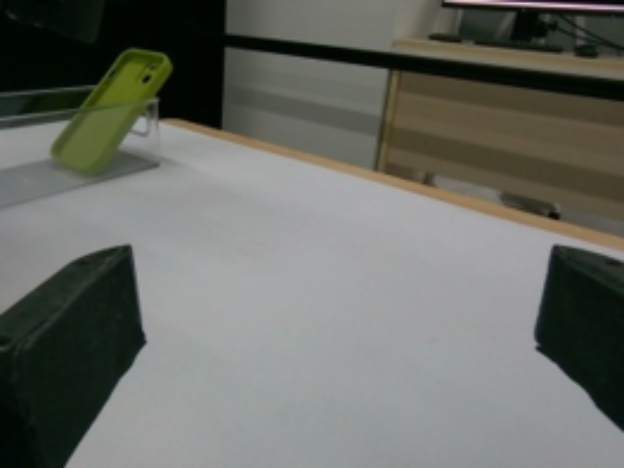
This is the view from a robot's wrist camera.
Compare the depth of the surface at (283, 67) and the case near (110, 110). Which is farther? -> the surface at (283, 67)
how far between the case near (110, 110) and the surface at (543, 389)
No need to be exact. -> roughly 41 centimetres
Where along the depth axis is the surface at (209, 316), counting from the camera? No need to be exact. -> roughly 25 centimetres
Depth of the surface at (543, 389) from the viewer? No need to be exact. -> roughly 22 centimetres
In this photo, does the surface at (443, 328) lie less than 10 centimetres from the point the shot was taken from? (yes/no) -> no
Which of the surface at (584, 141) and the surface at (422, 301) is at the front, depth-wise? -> the surface at (422, 301)
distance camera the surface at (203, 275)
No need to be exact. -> roughly 28 centimetres
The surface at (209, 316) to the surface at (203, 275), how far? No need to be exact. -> roughly 4 centimetres
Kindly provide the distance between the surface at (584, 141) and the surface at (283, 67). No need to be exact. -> roughly 106 centimetres
